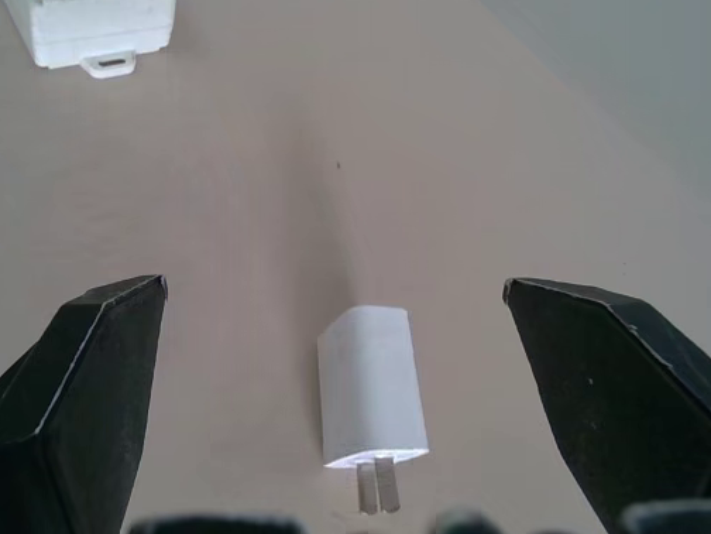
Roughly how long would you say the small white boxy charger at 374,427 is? About 7.2 cm.
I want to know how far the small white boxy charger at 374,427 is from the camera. The depth is 17.6 cm.
